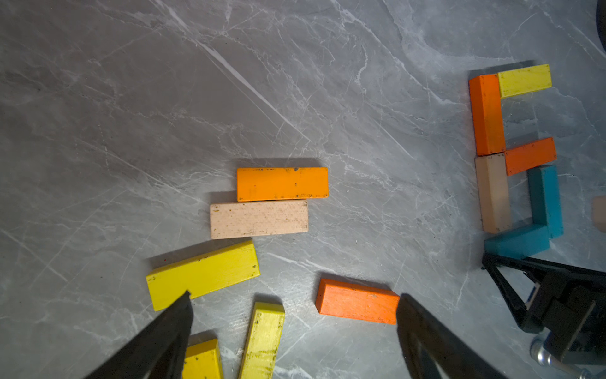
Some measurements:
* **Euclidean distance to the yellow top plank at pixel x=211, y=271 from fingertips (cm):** 11.9
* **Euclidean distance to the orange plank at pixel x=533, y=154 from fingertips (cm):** 36.3
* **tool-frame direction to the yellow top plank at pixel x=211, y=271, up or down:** down
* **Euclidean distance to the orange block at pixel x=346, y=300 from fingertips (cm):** 14.0
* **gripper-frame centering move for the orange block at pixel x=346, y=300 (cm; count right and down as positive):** 5.0, 10.4
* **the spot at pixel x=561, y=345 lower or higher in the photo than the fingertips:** lower
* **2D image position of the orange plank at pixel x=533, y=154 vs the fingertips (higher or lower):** higher
